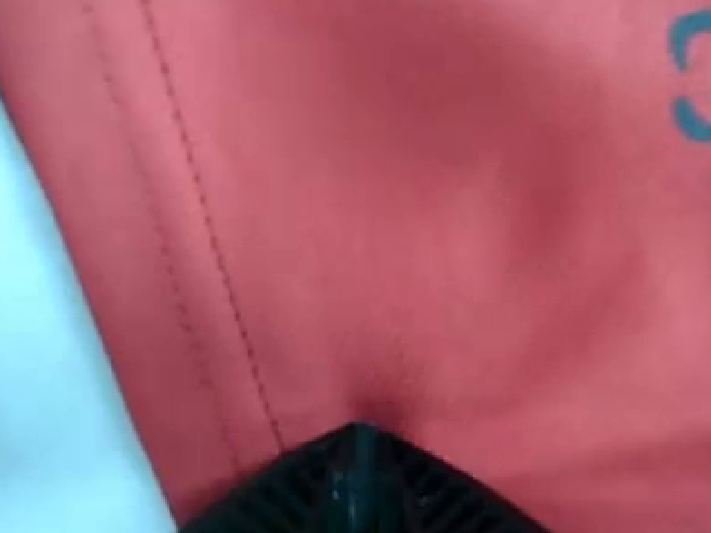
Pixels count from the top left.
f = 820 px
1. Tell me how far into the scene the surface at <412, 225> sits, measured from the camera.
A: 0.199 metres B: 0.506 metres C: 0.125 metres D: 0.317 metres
C
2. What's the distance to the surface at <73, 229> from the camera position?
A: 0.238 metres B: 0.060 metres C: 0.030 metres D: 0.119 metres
D
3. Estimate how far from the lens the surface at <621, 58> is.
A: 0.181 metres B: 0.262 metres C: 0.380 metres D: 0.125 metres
D
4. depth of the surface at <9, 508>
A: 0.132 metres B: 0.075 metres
A
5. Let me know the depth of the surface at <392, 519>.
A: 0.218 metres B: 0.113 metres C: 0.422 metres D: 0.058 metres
B
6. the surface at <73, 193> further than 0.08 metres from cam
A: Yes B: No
A
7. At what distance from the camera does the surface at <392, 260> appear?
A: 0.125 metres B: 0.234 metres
A
